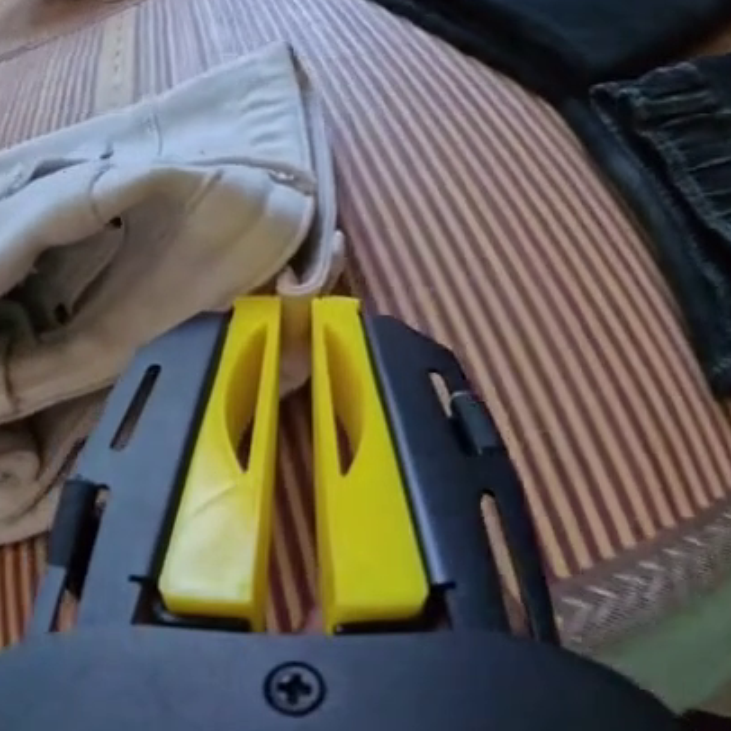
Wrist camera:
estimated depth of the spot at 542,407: 291 millimeters
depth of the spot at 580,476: 274 millimeters
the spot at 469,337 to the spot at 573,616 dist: 171 millimeters
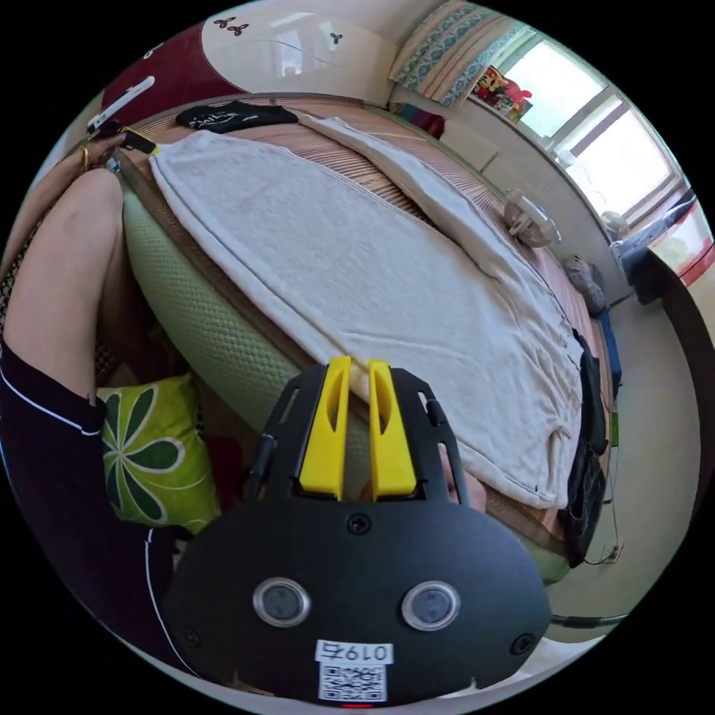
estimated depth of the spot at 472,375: 294 millimeters
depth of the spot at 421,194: 399 millimeters
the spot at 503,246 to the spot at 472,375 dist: 567 millimeters
